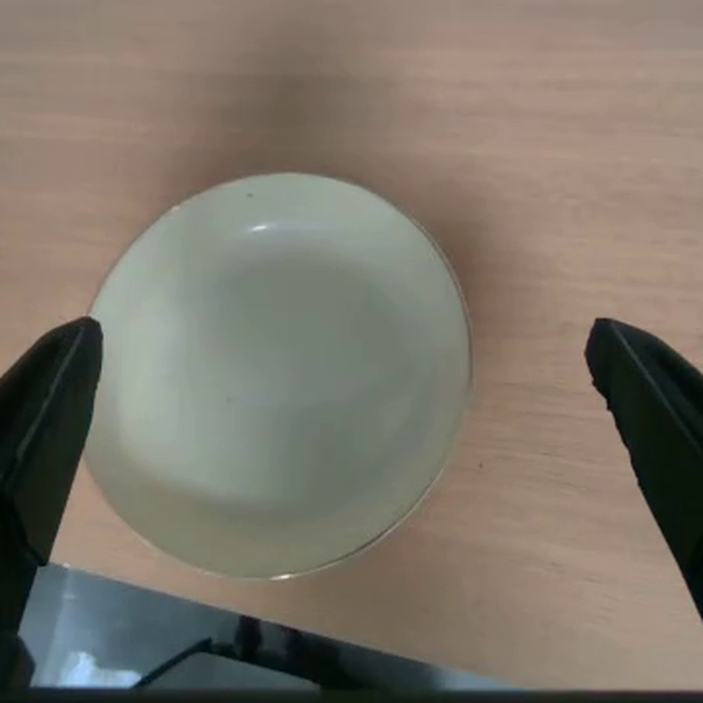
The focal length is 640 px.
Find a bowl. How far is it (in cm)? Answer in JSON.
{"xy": [280, 309], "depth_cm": 25.9}
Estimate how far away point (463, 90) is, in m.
0.262
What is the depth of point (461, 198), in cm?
25.5
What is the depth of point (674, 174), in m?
0.234
